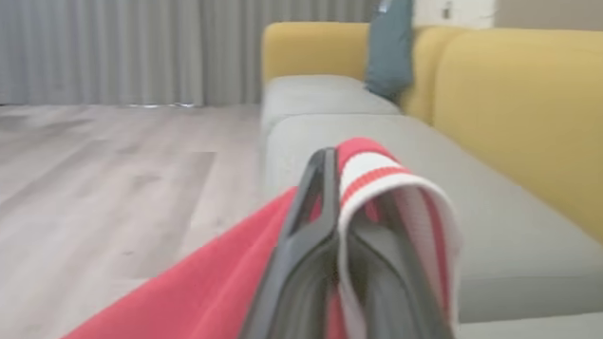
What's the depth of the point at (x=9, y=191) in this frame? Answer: 1.95 m
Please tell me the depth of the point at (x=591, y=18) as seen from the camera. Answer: 1.23 m
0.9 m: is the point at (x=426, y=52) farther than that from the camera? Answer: Yes
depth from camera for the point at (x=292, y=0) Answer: 3.63 m
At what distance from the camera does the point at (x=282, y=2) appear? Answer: 3.63 m
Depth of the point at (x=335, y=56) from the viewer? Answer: 2.82 m
